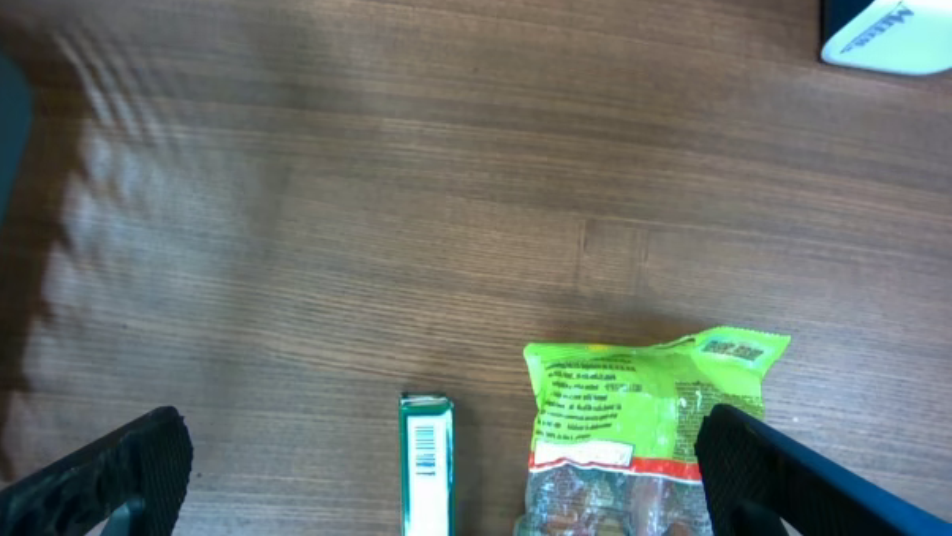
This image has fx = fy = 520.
The forward distance from the fingertips along the gripper's pointing direction to the green snack bag at (x=627, y=399) is 12 cm.
To bring the tool in line with the green snack bag at (x=627, y=399), nudge it right.
